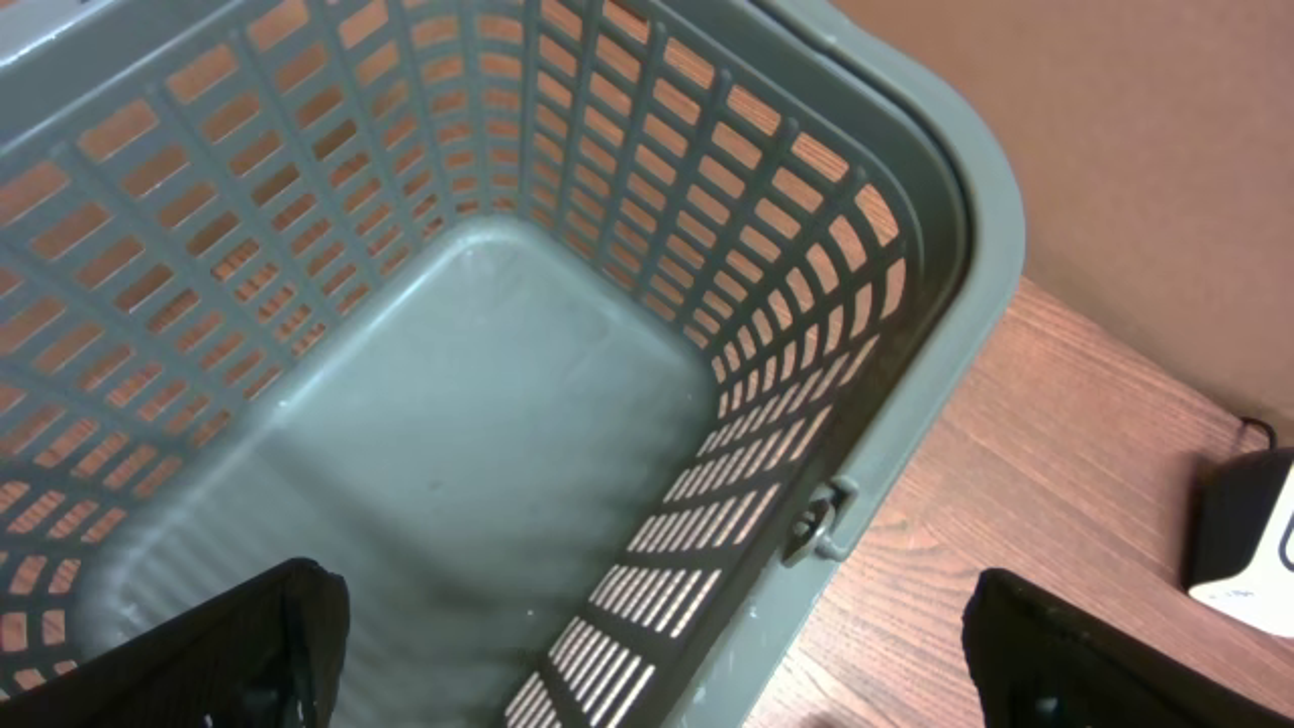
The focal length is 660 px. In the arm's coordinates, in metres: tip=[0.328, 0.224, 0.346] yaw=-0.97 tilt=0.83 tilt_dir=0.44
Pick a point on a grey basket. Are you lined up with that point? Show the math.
Grey basket: at (910, 241)
Going straight down, the gripper lands at: (550, 608)
Error right in the picture ≈ 0.114 m
Error up in the picture ≈ 0.128 m
Picture right, in the arm's axes = (cos(yaw), sin(yaw)) = (cos(-0.97), sin(-0.97)) = (0.565, -0.825)
Picture up, in the arm's axes = (-sin(yaw), cos(yaw)) = (0.825, 0.565)
Move = error right * picture right + error up * picture up = 0.114 * (0.565, -0.825) + 0.128 * (0.825, 0.565) = (0.170, -0.022) m
Goal = tip + move = (0.328, 0.224) + (0.170, -0.022) = (0.498, 0.202) m
Distance to move = sqrt(0.170^2 + (-0.022)^2) = 0.171 m
Lined up (within 0.02 m)? 0.171 >= 0.02, so no
